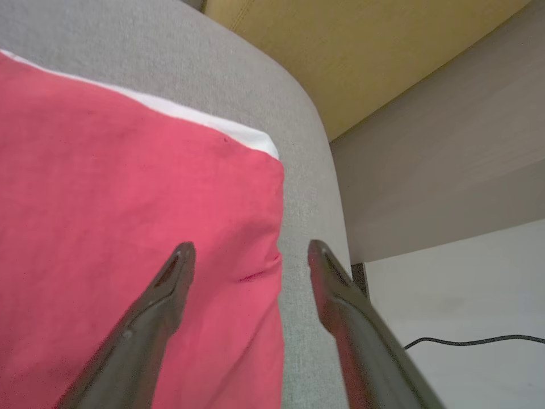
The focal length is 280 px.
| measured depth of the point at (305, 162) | 27.5 centimeters |
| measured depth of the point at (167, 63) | 20.4 centimeters |
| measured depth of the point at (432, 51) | 40.0 centimeters |
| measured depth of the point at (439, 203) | 41.7 centimeters |
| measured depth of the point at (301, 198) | 24.5 centimeters |
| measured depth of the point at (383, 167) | 49.1 centimeters |
